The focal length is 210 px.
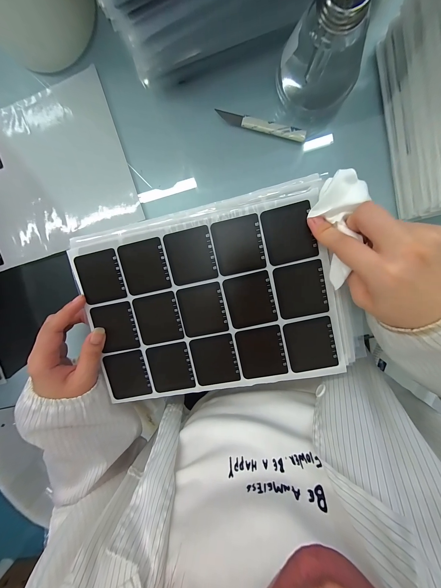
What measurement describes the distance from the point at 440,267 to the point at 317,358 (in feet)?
0.413

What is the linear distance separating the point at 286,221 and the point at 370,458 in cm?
23.6

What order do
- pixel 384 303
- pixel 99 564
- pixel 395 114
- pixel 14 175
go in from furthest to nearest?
pixel 14 175 > pixel 395 114 > pixel 99 564 > pixel 384 303

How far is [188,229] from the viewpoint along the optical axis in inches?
8.39

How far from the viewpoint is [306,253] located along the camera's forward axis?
0.686 ft

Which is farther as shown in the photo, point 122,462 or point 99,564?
point 122,462

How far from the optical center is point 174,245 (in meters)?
0.218

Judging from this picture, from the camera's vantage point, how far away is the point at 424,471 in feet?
0.551

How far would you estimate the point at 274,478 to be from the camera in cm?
20.3

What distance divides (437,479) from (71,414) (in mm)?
334

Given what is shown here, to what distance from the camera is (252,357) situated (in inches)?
8.99

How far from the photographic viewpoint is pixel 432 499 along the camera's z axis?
0.507 feet

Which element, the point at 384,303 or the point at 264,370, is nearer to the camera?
the point at 384,303

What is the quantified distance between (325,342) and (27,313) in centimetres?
48.1

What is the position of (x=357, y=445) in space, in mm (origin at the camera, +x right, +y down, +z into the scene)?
(133, 147, 201)

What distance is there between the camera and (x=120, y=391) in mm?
247

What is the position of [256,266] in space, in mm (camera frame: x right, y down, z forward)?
(38, -29, 216)

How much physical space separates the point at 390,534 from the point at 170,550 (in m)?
0.163

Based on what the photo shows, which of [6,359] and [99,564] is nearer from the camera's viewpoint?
[99,564]

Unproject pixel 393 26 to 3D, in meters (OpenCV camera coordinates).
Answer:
(0.170, -0.263, 0.202)

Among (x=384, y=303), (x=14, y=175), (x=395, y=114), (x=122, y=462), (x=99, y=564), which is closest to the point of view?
(x=384, y=303)

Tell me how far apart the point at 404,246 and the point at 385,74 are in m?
0.219

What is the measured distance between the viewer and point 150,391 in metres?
0.242
